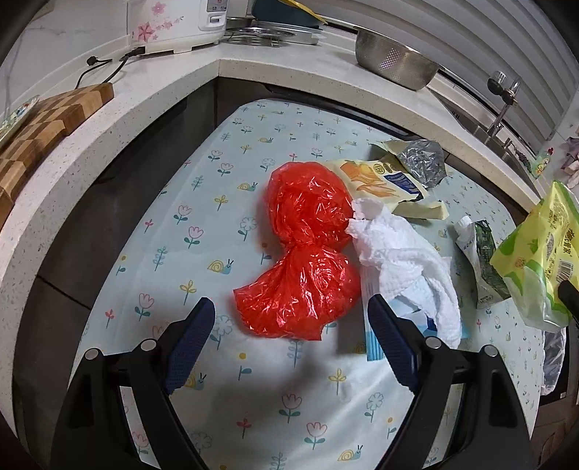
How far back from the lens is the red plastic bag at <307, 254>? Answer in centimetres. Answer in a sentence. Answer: From the viewpoint of this photo, the red plastic bag at <307, 254> is 14.9 cm away.
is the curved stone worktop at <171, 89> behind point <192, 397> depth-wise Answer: Yes
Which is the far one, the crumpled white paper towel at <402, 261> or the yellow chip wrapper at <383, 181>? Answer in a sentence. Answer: Out of the crumpled white paper towel at <402, 261> and the yellow chip wrapper at <383, 181>, the one further from the camera is the yellow chip wrapper.
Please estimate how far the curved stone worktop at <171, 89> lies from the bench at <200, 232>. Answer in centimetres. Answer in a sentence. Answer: The vector from the curved stone worktop at <171, 89> to the bench at <200, 232> has a length of 21.4 cm.
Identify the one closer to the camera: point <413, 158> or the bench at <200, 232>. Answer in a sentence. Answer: Between point <413, 158> and the bench at <200, 232>, the one that comes first in depth is the bench at <200, 232>.
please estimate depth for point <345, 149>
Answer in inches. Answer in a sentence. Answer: Point <345, 149> sits 12.3 in from the camera.
